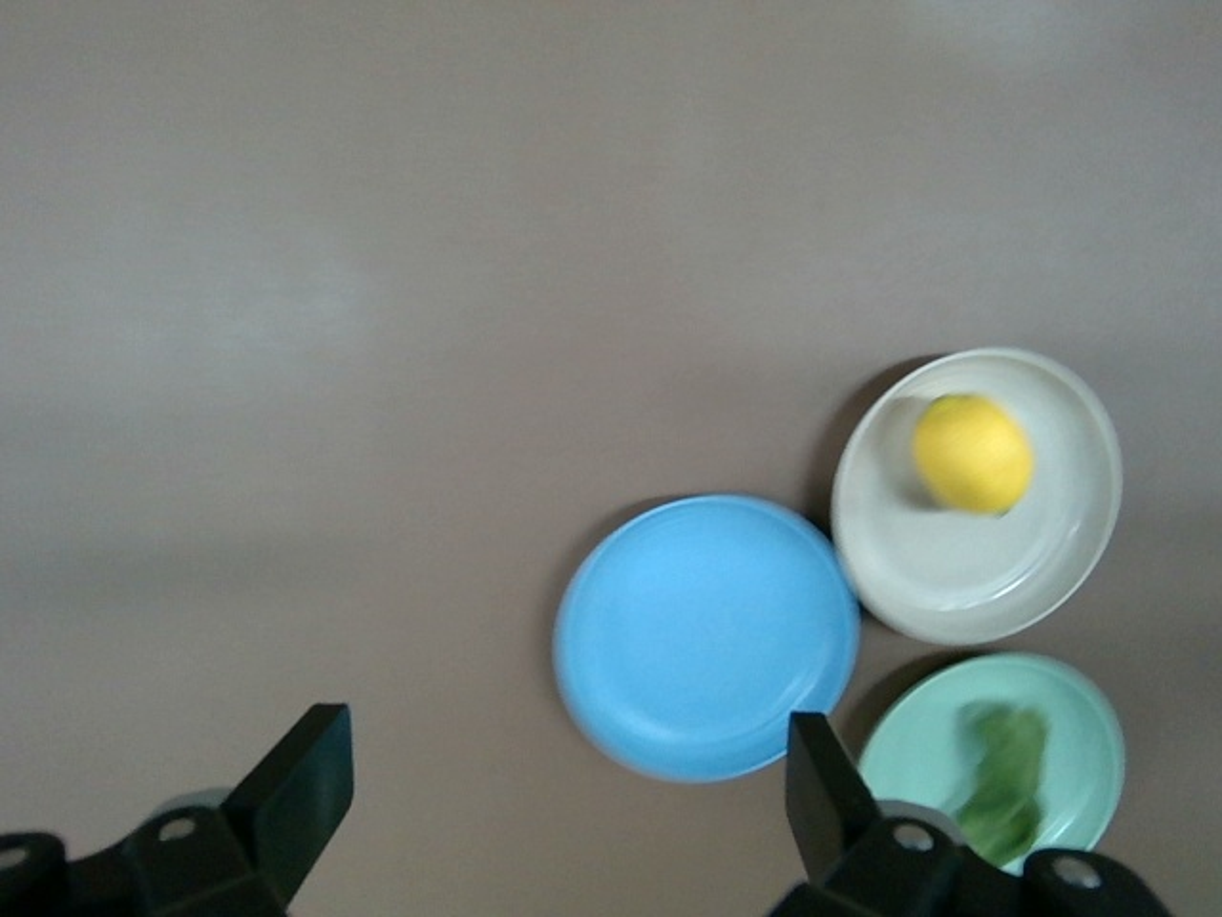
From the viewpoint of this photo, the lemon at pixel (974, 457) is 42.3 centimeters away.
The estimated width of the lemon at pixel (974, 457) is 7.3 centimeters.
